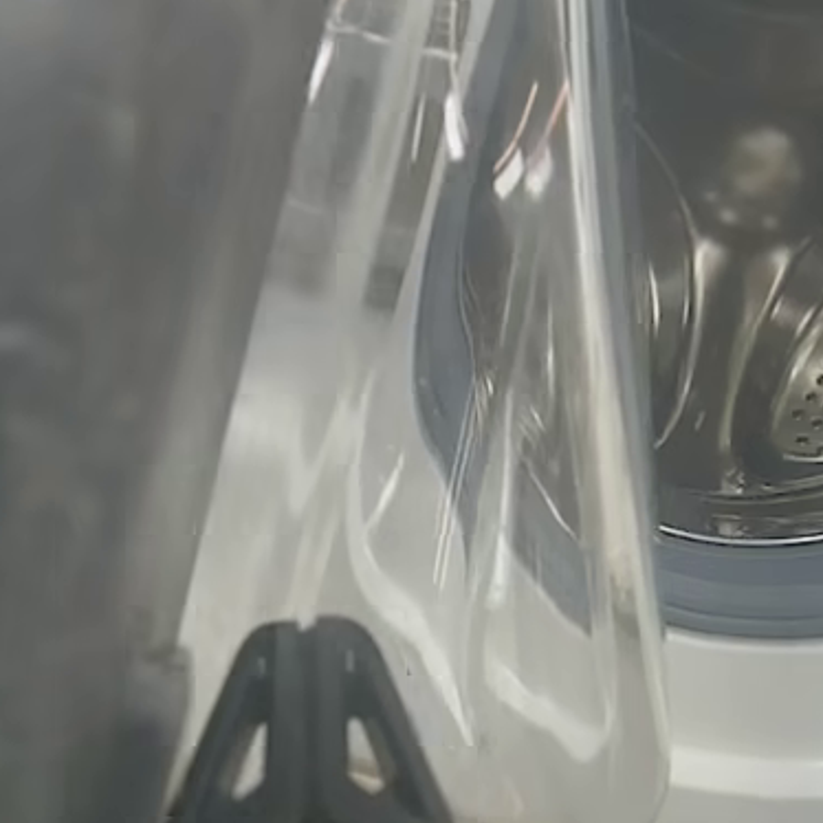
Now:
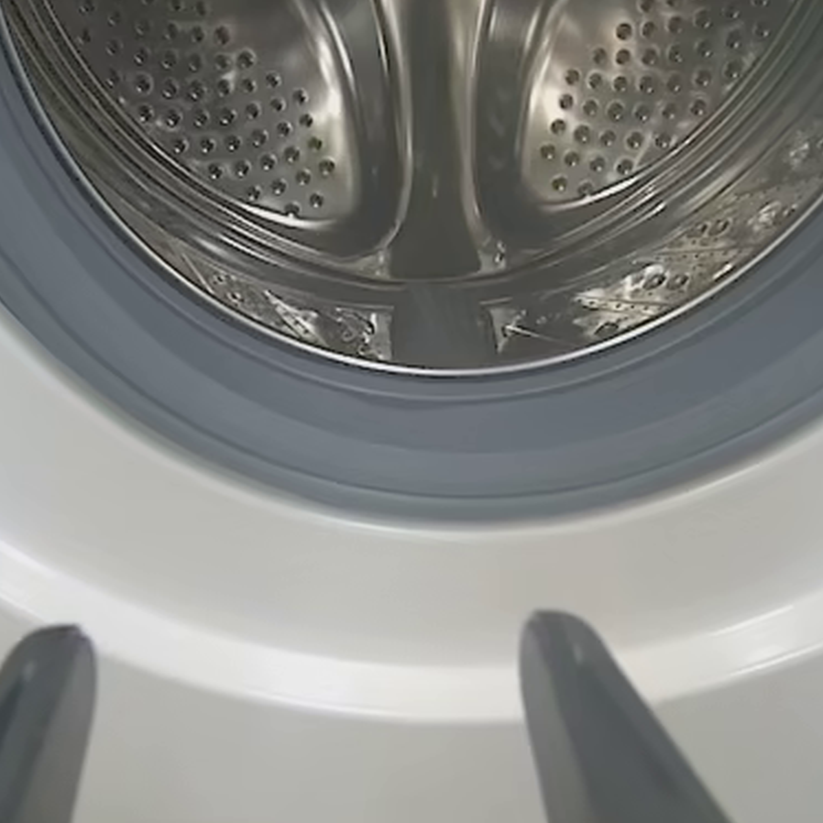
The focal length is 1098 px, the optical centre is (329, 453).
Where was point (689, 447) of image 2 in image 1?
[820, 608]
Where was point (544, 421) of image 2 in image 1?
[722, 563]
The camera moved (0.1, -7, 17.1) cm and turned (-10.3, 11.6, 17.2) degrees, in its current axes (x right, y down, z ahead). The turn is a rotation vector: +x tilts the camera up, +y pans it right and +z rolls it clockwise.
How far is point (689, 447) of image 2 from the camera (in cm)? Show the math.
Same point in image 1: (820, 608)
Lens distortion: small
Without the rotation = (820, 608) rotated by (10.3, -11.6, -17.2) degrees = (569, 298)
Shift in y = 298 - 447 = -149 px
Pixels from centre = 298 - 453 = -155 px
Depth = (focal length × move down - pixels from centre × move ahead) / shift = (1098 × (-7) - (-155) × 17.1) / (-149) = (-7686 - (-2650.5)) / (-149) = -5035.5 / (-149) = 33.8 cm
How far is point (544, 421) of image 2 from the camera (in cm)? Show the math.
Same point in image 1: (722, 563)
Lens distortion: small
Without the rotation = (722, 563) rotated by (10.3, -11.6, -17.2) degrees = (475, 283)
Shift in y = 283 - 421 = -138 px
Pixels from centre = 283 - 453 = -170 px
Depth = (focal length × move down - pixels from centre × move ahead) / shift = (1098 × (-7) - (-170) × 17.1) / (-138) = (-7686 - (-2907)) / (-138) = -4779 / (-138) = 34.6 cm
